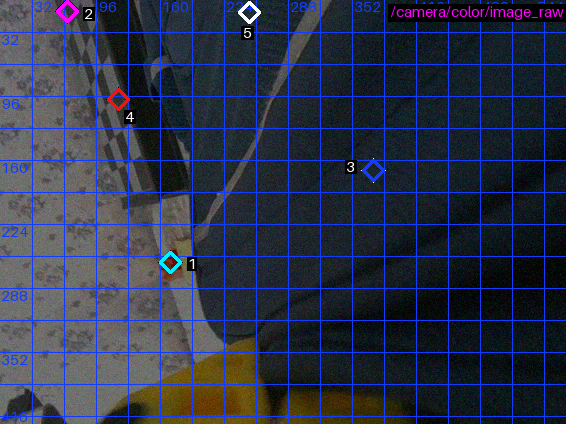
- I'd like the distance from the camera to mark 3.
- That's 7.8 cm.
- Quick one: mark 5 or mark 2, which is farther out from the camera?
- Mark 2 is the farther one.
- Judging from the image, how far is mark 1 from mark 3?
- Straight line: 52.7 cm.
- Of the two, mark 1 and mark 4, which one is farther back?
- I think mark 1.
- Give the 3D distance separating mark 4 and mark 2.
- It's about 17.3 cm.
